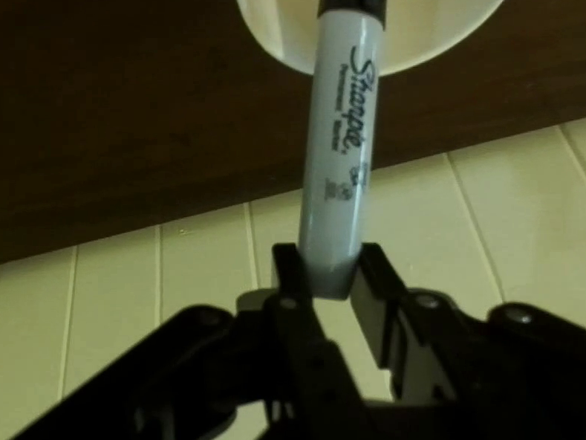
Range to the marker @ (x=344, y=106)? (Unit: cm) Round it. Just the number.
16
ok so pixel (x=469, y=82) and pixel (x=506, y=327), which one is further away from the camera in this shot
pixel (x=469, y=82)
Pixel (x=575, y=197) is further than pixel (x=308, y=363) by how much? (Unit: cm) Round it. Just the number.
30
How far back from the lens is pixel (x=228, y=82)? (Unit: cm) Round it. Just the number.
34
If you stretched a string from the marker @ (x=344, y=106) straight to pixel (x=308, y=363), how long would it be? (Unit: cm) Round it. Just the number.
8
